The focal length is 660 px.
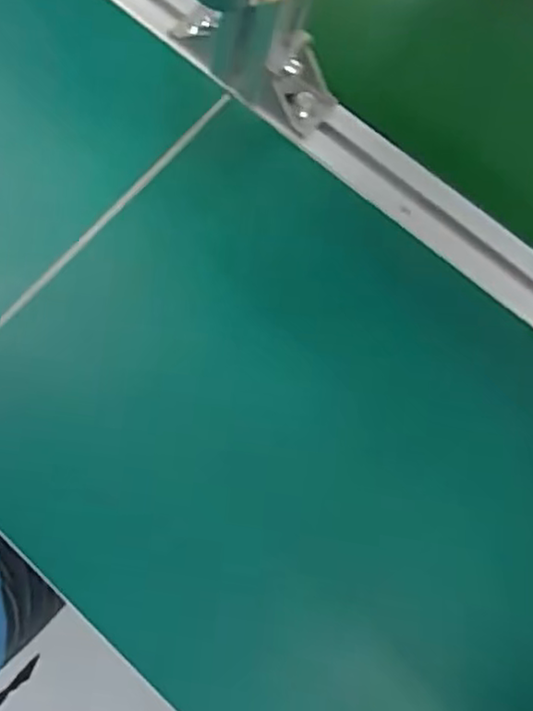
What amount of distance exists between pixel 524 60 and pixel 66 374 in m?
0.508

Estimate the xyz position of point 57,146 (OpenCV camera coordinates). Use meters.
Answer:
(-0.141, -0.140, 0.413)

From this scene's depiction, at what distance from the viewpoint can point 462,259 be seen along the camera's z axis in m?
0.442

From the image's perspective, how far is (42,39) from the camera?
0.428m

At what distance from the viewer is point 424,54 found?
66.4cm

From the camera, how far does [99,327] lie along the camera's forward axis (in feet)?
1.489

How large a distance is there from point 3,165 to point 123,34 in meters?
0.124

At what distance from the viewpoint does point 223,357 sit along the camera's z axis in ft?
1.527

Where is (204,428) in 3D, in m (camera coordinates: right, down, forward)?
(-0.050, 0.050, 0.470)

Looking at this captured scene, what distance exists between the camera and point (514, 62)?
66.2cm

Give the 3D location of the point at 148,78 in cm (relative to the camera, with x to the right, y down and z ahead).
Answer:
(-8.3, -18.8, 42.9)

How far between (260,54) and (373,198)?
0.380 feet

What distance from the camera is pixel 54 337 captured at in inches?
17.72

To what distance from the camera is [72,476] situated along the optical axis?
1.499ft

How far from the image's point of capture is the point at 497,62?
66.5 centimetres
